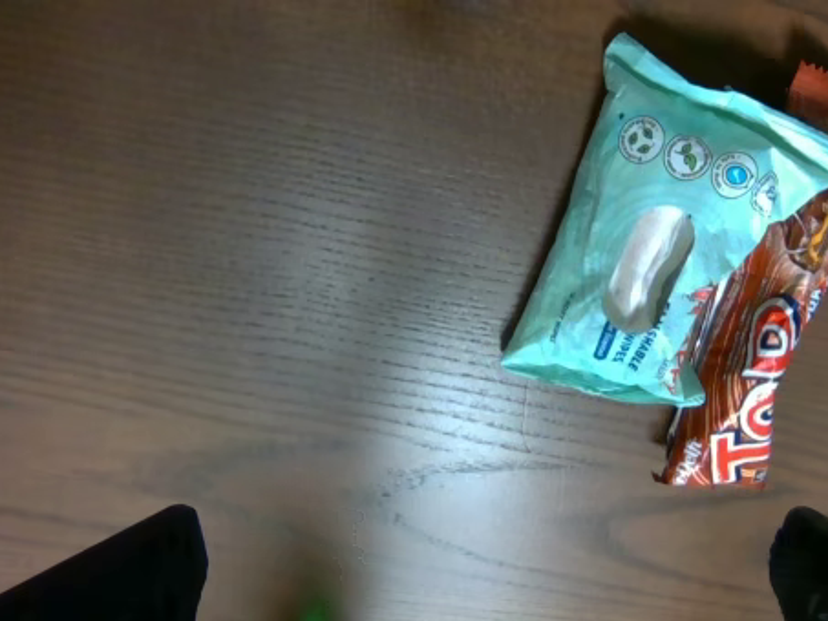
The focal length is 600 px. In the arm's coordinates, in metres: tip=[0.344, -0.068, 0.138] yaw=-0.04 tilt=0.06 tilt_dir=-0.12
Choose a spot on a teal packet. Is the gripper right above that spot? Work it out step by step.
Teal packet: at (704, 165)
Spot straight below the gripper: (460, 246)
Gap right in the image ≈ 0.074 m
Gap up in the image ≈ 0.038 m
Image right, in the arm's axes = (cos(yaw), sin(yaw)) = (cos(-0.04), sin(-0.04)) = (0.999, -0.040)
Image up, in the arm's axes = (-sin(yaw), cos(yaw)) = (0.040, 0.999)
Move = gap right · image right + gap up · image up = 0.074 · (0.999, -0.040) + 0.038 · (0.040, 0.999) = (0.075, 0.035) m
Target = tip + move = (0.344, -0.068) + (0.075, 0.035) = (0.419, -0.033) m
Length of the move = √(0.075² + 0.035²) = 0.083 m
Lined up (within 0.02 m)? 0.083 ≥ 0.02, so no
